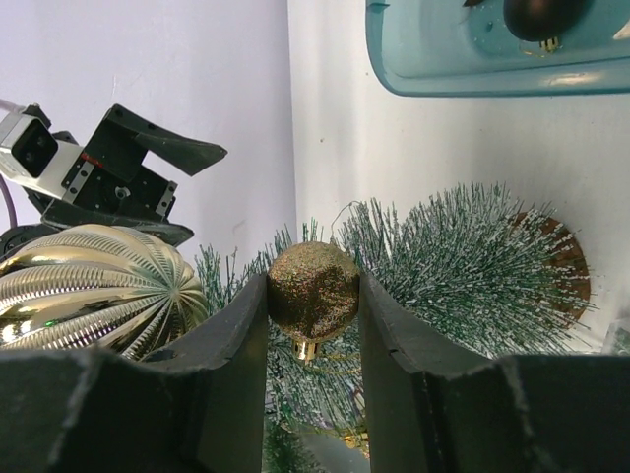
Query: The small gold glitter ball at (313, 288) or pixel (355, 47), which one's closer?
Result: the small gold glitter ball at (313, 288)
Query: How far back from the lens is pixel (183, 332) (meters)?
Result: 0.131 meters
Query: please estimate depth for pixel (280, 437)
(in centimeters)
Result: 82.6 centimeters
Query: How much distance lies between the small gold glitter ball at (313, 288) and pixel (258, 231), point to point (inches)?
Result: 28.1 inches
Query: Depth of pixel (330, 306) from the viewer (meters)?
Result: 0.137 meters
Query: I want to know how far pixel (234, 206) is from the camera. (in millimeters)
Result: 809 millimeters
